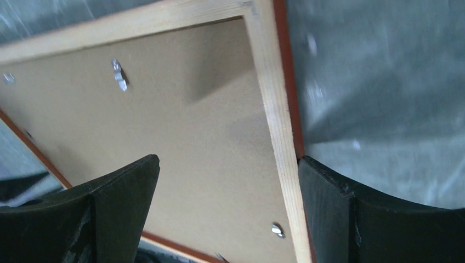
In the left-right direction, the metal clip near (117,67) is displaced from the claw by 9.1 cm to the left.
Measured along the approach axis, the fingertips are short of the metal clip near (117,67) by 7.9 cm.
